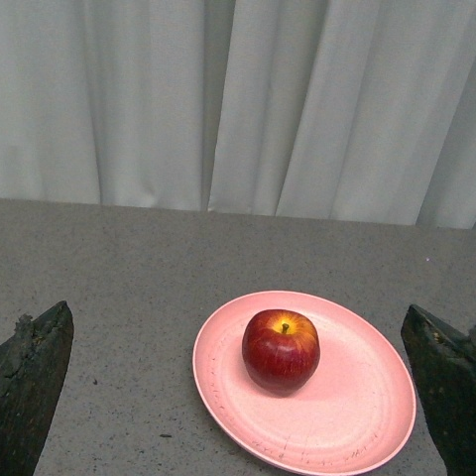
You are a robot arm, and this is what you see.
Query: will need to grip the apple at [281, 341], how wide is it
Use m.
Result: approximately 0.07 metres
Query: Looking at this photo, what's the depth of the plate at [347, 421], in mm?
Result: approximately 384 millimetres
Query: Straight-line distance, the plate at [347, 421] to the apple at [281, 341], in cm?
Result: approximately 11 centimetres
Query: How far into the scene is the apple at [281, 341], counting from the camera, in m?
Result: approximately 0.38 metres
